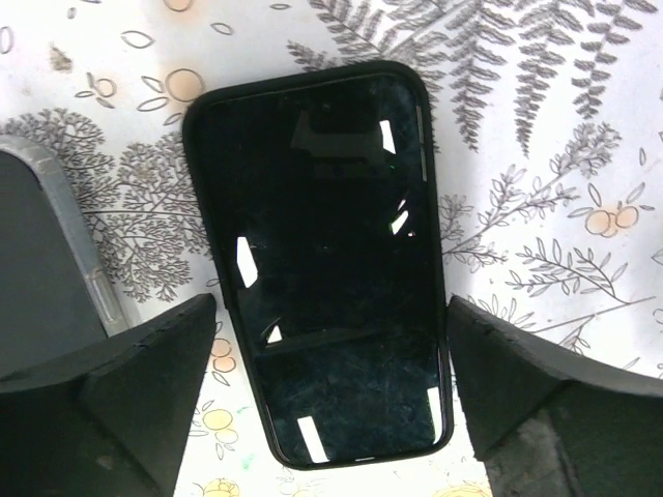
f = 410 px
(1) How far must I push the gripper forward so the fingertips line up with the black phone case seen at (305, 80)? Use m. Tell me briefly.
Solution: 0.038 m or so.
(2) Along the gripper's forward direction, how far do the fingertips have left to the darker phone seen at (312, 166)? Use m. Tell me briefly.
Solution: 0.024 m in the pointing direction.
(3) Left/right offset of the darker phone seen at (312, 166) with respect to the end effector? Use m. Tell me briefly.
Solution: 0.005 m left, more or less.
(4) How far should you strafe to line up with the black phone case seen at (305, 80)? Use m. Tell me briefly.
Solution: 0.007 m left to line up with the black phone case seen at (305, 80).
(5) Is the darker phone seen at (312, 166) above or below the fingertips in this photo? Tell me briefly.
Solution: The darker phone seen at (312, 166) appears above the fingertips in the photo.
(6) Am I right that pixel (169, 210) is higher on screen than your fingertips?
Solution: Yes.
